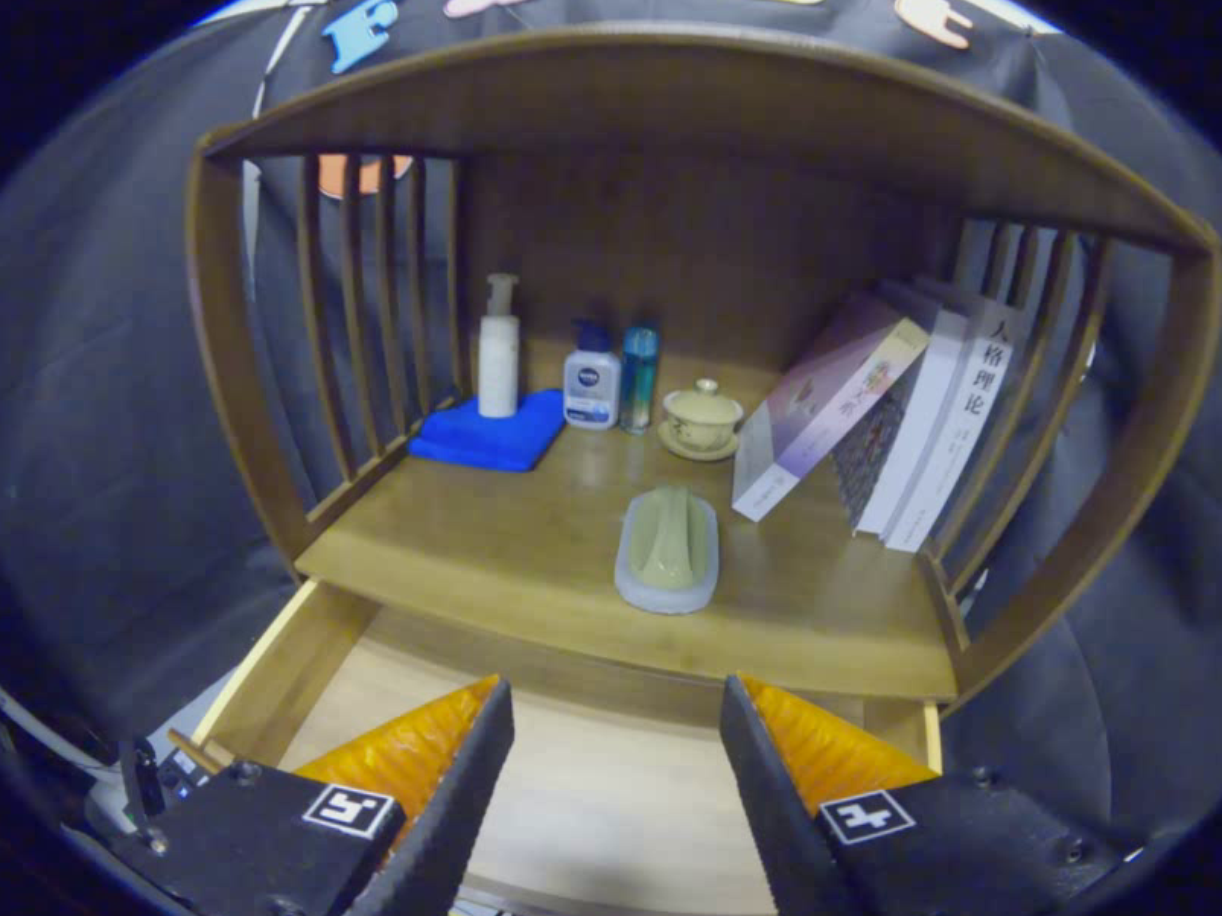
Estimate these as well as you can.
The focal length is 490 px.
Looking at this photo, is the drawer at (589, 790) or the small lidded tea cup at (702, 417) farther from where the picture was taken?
The small lidded tea cup.
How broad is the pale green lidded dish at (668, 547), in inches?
2.9 in.
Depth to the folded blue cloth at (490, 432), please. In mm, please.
490 mm.
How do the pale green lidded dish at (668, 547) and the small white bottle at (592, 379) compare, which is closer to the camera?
The pale green lidded dish.
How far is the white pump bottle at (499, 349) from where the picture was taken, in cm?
50.5 cm.
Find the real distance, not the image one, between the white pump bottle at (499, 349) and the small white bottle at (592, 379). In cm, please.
11.2 cm.
